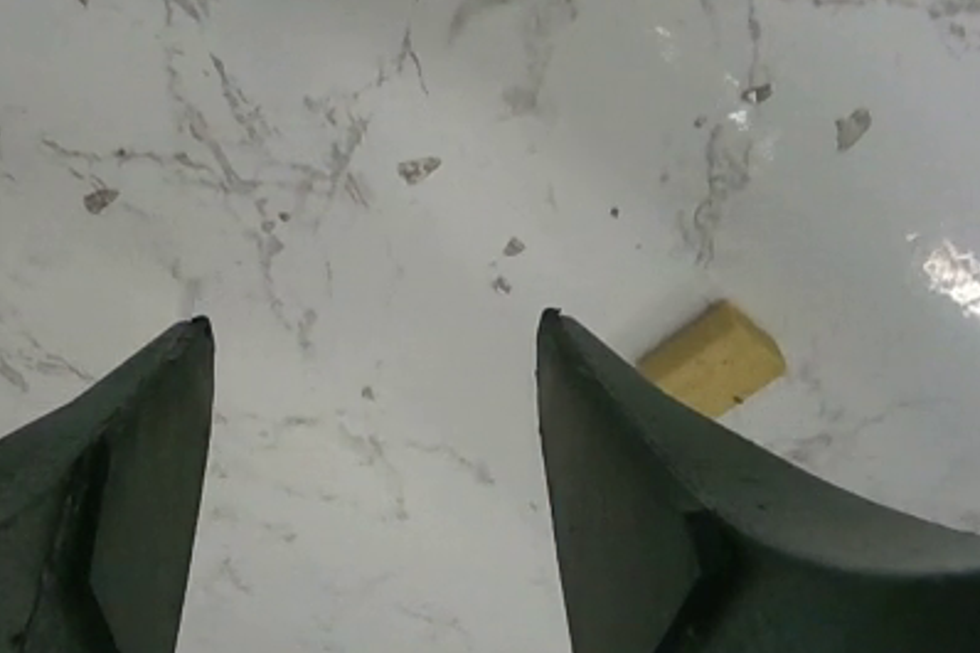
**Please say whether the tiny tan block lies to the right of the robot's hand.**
yes

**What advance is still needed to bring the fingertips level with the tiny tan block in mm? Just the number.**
50

